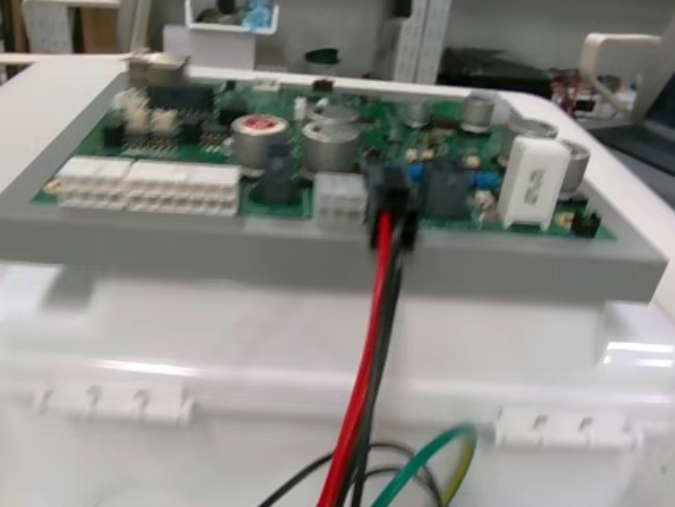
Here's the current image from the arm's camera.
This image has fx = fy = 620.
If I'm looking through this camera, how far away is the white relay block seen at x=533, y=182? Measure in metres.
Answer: 0.175 m.
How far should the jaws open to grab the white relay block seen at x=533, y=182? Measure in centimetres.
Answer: 1.5 cm.
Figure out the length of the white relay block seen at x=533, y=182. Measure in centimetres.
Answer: 2.4 cm.
